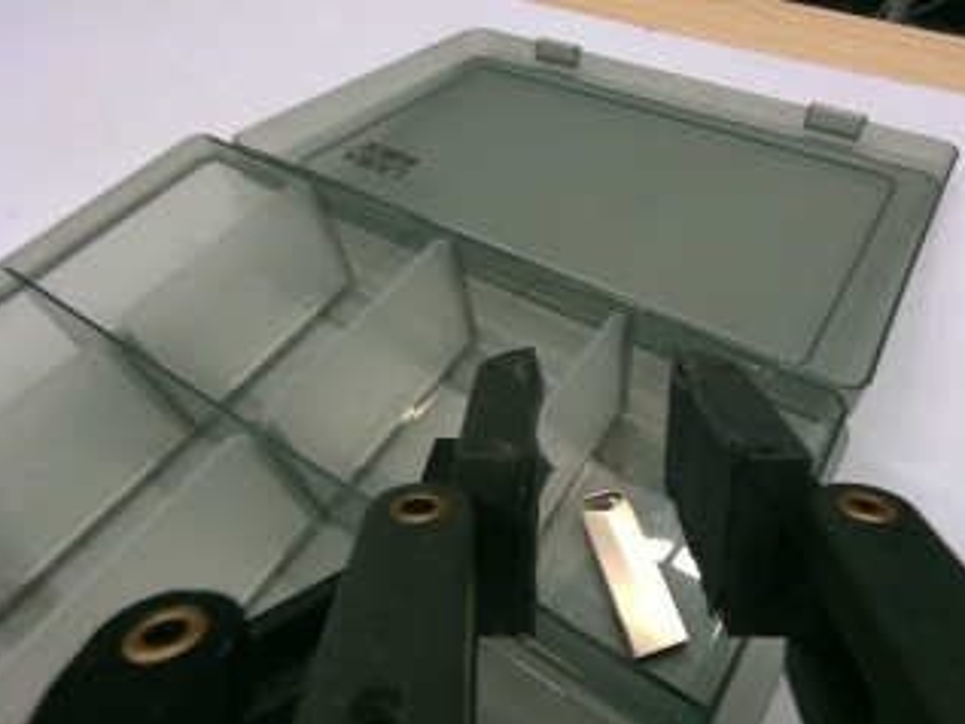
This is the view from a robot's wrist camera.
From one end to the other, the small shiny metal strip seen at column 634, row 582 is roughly 3.6 cm.
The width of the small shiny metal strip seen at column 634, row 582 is 1.1 cm.
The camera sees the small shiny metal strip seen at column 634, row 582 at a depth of 14.5 cm.
